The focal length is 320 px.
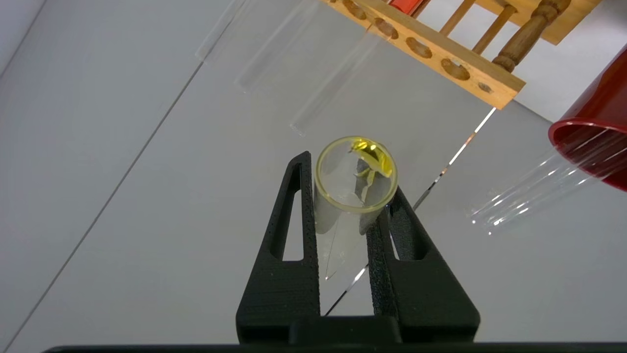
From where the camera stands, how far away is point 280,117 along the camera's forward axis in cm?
47.1

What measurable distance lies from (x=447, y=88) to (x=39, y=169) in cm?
70.8

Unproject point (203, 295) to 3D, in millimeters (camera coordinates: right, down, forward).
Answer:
(-168, 190, 492)

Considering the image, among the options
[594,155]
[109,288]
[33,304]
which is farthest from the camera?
[33,304]

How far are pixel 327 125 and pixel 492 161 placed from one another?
219mm

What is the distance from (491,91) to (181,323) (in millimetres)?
524

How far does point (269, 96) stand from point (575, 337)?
49.1 cm

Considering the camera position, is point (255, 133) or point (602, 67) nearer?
point (602, 67)

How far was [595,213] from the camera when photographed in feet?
1.19

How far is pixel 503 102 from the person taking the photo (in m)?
0.21

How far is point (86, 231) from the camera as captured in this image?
550mm

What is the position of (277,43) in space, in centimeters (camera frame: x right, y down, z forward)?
(-5.0, -19.8, 47.7)

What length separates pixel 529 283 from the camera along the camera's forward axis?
0.38 m

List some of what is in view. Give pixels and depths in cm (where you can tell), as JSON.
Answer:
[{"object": "red cup", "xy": [592, 142], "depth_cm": 20.3}, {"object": "clear test tube", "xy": [356, 174]}, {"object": "empty clear tube", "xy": [529, 196]}]

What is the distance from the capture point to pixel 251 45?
0.49m

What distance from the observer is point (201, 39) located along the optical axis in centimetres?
51.1

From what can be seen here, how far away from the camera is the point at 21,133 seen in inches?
23.35

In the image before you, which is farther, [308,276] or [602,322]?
[602,322]
